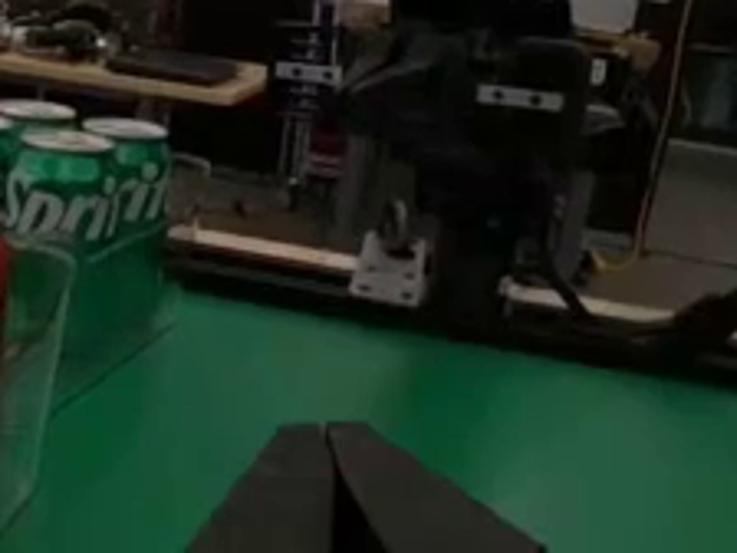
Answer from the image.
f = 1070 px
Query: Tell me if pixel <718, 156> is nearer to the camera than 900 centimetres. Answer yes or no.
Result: Yes
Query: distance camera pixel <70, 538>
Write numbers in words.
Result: Forty-four centimetres
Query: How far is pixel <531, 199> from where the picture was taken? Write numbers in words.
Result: Seventy-five centimetres
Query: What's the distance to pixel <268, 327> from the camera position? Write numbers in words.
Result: Seventy-three centimetres
